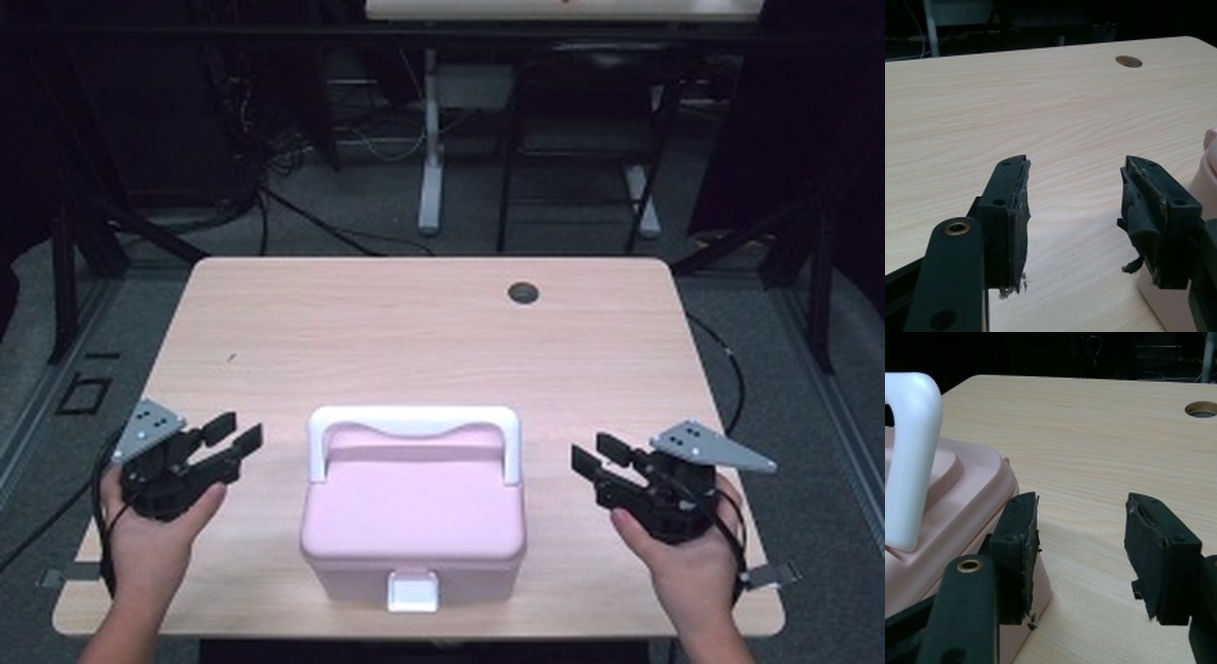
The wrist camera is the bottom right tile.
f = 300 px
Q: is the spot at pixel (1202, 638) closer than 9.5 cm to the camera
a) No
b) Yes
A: b) Yes
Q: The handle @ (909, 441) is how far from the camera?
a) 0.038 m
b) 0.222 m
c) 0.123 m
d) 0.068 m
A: c) 0.123 m
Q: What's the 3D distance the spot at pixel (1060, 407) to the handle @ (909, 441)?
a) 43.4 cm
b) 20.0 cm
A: a) 43.4 cm
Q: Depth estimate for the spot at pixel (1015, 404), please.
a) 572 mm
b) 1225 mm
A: a) 572 mm
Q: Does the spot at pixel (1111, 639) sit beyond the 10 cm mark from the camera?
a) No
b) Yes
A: b) Yes
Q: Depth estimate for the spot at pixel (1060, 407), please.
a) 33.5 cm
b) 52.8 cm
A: b) 52.8 cm
